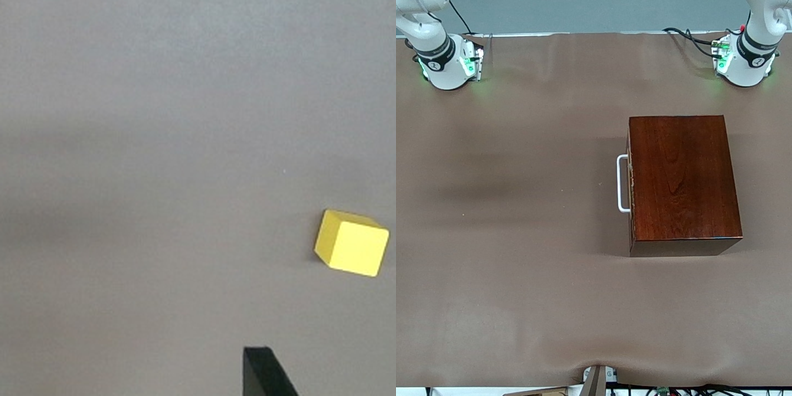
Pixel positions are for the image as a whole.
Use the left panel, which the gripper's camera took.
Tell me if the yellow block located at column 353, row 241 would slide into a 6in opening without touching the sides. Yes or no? yes
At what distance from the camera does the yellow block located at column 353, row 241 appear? It's roughly 21.8in from the lens.
